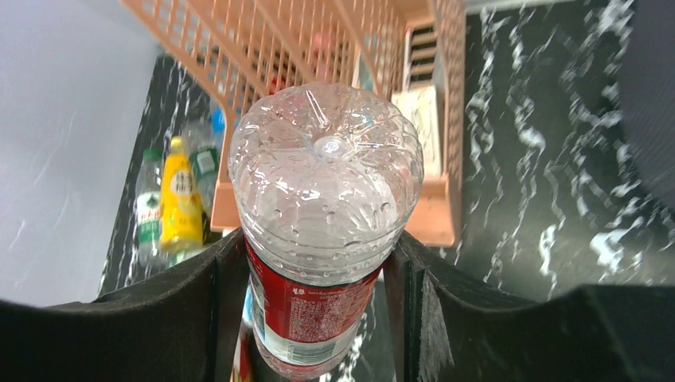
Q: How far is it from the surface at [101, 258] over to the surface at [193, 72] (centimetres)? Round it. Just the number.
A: 53
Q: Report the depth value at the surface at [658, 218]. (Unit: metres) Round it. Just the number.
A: 0.33
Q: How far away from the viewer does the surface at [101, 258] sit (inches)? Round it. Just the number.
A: 30
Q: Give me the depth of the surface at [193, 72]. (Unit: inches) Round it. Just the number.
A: 18
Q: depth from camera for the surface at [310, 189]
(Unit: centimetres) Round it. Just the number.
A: 9
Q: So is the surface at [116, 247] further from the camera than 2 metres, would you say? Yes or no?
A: no
